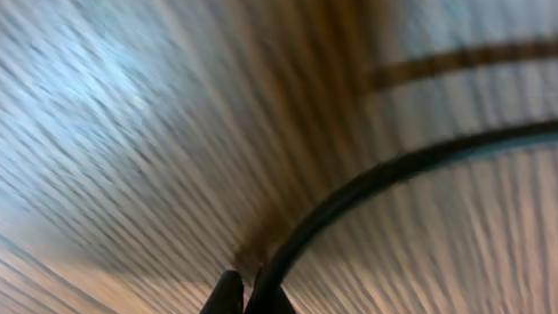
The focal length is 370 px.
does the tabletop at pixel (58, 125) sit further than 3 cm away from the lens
yes
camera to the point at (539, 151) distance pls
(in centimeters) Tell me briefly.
I'd estimate 7.3 cm.
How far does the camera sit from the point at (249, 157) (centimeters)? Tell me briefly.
Estimated at 7.5 cm.
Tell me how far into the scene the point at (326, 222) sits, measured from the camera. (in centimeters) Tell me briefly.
I'd estimate 8.3 cm.
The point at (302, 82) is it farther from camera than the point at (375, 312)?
no
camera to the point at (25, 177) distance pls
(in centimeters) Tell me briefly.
7.9 cm.
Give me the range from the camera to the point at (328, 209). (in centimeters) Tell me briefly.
Its depth is about 8.2 cm.
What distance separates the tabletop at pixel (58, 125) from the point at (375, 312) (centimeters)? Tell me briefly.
It comes to 9.5 cm.
